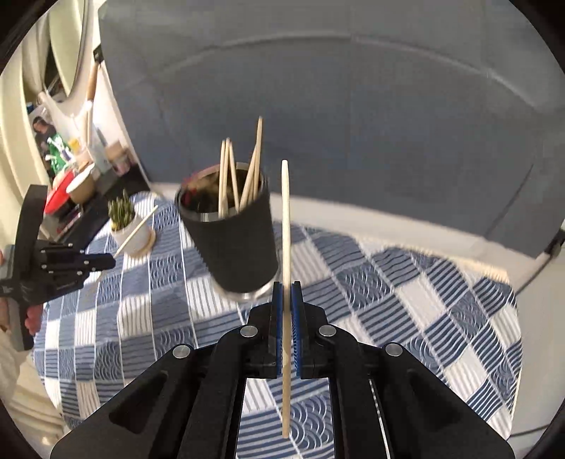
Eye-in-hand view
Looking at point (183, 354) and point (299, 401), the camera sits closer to point (183, 354).
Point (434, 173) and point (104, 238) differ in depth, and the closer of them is point (434, 173).
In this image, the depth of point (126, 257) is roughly 37.7 cm.
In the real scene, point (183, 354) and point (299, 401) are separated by 22.2 cm, point to point.
